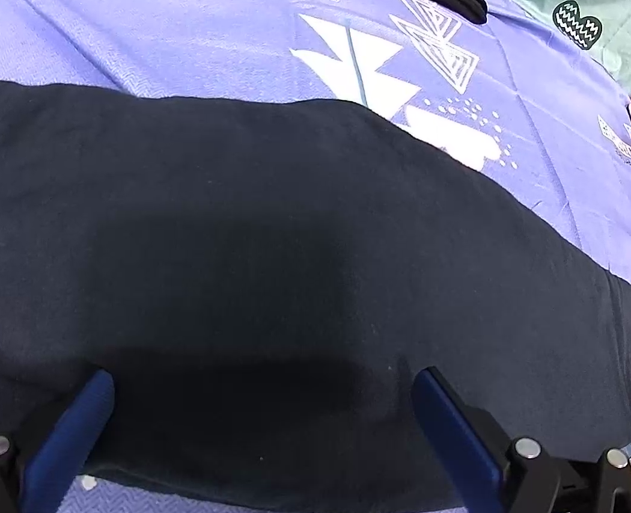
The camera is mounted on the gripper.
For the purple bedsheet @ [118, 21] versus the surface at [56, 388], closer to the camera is the surface at [56, 388].
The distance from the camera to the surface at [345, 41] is 24.5 centimetres.
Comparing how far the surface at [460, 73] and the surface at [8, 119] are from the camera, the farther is the surface at [460, 73].
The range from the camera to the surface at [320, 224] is 13.8 centimetres.
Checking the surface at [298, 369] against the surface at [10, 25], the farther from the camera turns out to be the surface at [10, 25].
